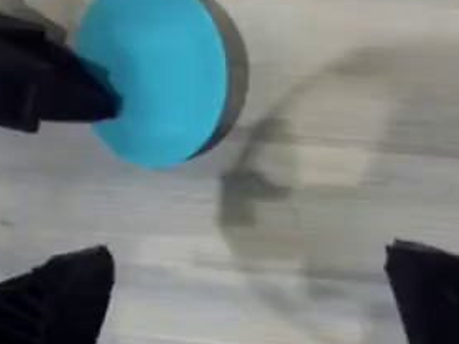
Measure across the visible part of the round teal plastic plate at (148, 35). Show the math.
True size ≈ 7.9 cm
Opposite edges: (107, 82), (225, 50)
Apparent size = √((225 - 107)² + (82 - 50)²) = 122 px
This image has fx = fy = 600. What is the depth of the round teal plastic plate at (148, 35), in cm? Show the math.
Depth = focal length · true size / apparent size = 600 · 7.9 / 122 = 38.9 cm
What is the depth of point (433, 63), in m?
0.374
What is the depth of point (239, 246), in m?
0.407
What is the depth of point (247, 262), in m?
0.408
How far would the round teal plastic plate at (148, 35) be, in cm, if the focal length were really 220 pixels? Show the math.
Depth = focal length · true size / apparent size = 220 · 7.9 / 122 = 14.2 cm
